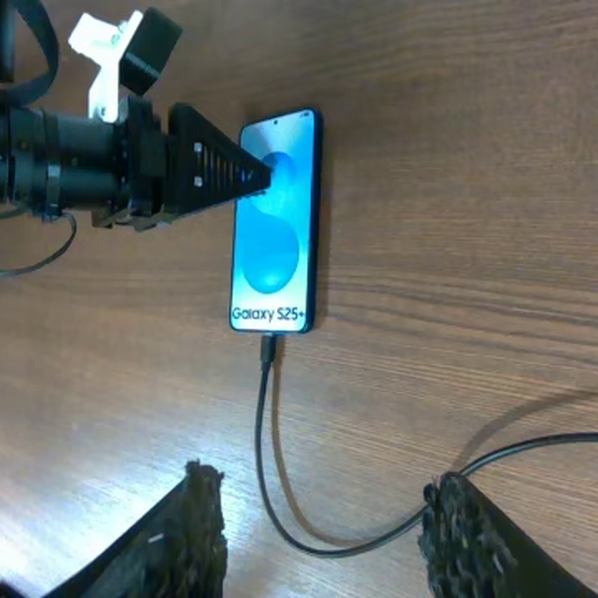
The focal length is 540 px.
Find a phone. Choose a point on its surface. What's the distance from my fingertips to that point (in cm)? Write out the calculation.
Where the fingertips would meet: pixel (331, 495), depth ≈ 9.5 cm
Phone: pixel (276, 221), depth ≈ 38.9 cm
Ahead = object depth - fingertip depth = 38.9 - 9.5 = 29.4 cm
Right of the fingertips ≈ -4.0 cm
Down from the fingertips ≈ -8.9 cm
Distance = √(ahead² + right² + down²) = √(29.4² + (-4.0)² + (-8.9)²) = 31.0 cm
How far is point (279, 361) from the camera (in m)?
0.388
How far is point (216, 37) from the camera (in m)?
0.456
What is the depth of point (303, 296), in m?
0.371
